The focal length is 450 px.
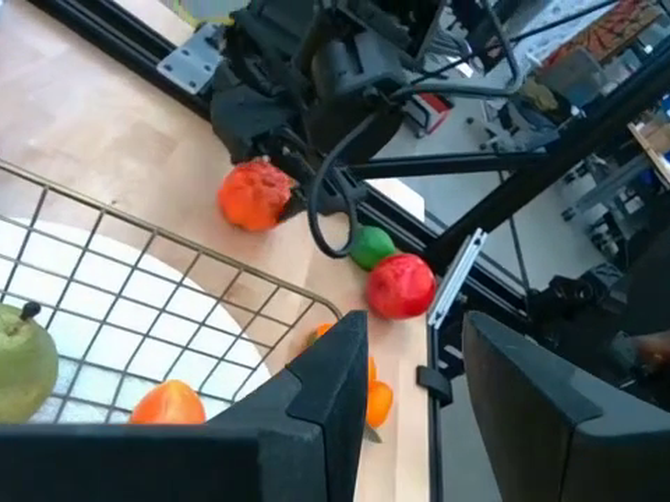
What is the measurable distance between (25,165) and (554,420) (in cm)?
45.0

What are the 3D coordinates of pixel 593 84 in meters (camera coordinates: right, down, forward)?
(2.044, -1.318, 3.394)

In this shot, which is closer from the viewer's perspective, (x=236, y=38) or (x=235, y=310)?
(x=235, y=310)

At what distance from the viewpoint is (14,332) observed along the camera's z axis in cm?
23.9

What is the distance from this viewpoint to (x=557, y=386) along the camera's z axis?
6.4 cm

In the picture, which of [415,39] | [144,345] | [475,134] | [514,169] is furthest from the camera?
[475,134]

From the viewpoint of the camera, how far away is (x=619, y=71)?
3581 mm

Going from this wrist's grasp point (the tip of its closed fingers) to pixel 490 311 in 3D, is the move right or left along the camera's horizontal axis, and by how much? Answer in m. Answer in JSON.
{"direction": "right", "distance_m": 0.240}

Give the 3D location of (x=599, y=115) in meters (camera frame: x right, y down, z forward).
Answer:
(0.307, -0.158, 0.498)

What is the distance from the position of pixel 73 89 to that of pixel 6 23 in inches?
3.42

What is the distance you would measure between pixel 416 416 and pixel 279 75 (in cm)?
37.3

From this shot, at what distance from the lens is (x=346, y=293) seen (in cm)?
54.3

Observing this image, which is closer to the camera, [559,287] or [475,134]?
[559,287]

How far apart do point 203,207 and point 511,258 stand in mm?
2931

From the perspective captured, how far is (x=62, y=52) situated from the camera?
0.491m

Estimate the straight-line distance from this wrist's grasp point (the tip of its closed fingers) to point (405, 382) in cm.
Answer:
43.1

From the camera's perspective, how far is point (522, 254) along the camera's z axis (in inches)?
124.61

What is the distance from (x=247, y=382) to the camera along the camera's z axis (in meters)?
0.394

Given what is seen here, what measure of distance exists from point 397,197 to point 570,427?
70.6cm

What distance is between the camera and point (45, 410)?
0.301 meters

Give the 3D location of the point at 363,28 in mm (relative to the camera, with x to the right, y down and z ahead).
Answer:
(20, -151, 305)

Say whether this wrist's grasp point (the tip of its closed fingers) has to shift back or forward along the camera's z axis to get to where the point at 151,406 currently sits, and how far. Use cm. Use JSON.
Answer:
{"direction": "forward", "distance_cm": 17.6}

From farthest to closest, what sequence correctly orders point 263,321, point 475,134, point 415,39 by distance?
point 475,134
point 263,321
point 415,39

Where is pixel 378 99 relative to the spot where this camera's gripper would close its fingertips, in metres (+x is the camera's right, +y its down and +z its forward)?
(0.010, -0.118, 0.183)

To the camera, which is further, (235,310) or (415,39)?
(235,310)

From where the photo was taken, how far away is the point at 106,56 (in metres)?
0.529

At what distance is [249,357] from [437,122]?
3344 millimetres
